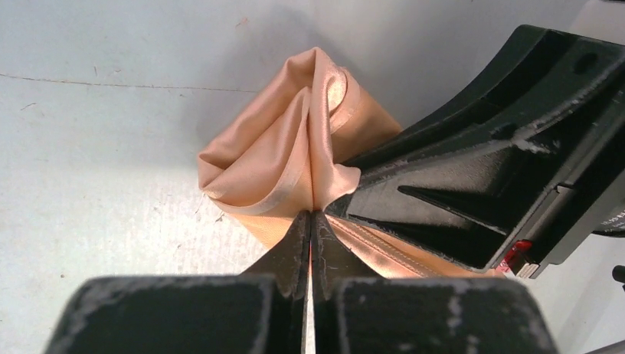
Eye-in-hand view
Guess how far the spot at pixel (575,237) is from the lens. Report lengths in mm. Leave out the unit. 134
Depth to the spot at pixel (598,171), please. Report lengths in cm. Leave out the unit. 12.0
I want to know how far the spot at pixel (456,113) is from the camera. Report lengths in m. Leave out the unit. 0.146
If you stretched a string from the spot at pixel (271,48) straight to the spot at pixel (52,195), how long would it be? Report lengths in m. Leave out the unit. 0.108
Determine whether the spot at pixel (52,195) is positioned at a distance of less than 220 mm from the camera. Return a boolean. true
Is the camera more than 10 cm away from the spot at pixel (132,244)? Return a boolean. true
